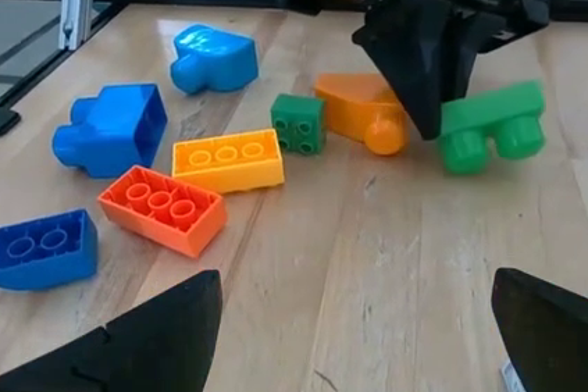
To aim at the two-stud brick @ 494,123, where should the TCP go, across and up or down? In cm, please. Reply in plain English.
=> Aiming the tool tip at the two-stud brick @ 494,123 without moving forward requires 9.5 centimetres right and 1.2 centimetres up.
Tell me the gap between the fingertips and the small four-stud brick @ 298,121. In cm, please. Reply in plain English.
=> Right now, the small four-stud brick @ 298,121 is 19.2 centimetres from the gripper tips.
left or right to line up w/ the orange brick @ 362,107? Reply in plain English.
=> For alignment with the orange brick @ 362,107, the direction of travel is right.
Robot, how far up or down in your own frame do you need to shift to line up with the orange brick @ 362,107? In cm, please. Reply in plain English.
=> In the gripper frame, the vertical correction needed to align with the orange brick @ 362,107 is 1.6 centimetres up.
